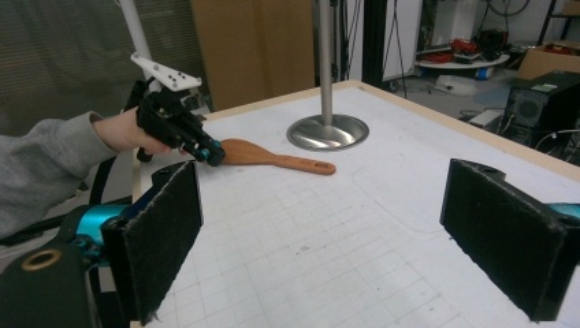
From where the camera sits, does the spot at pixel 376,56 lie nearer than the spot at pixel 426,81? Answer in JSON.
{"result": true}
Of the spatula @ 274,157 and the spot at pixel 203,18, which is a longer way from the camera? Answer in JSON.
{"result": "spot at pixel 203,18"}
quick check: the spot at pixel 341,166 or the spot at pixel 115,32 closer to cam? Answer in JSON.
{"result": "spot at pixel 341,166"}
